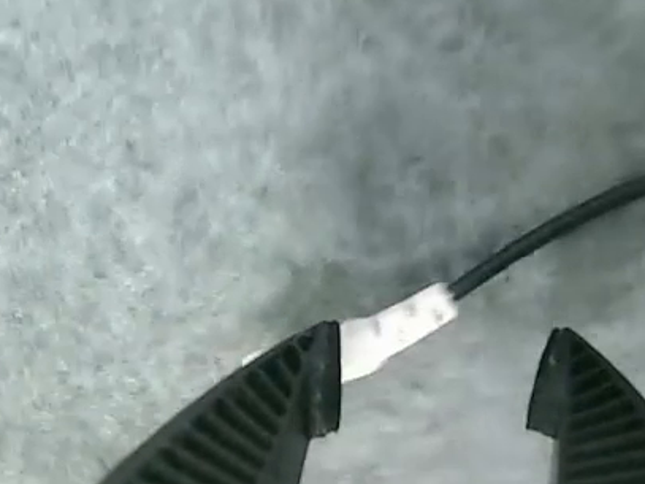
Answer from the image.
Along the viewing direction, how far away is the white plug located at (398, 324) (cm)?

The depth is 14.6 centimeters.

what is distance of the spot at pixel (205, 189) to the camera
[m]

Maybe 0.162 meters.

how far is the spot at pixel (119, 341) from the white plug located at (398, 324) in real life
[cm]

About 7.4 centimeters.

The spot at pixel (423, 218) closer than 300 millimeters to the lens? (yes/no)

yes

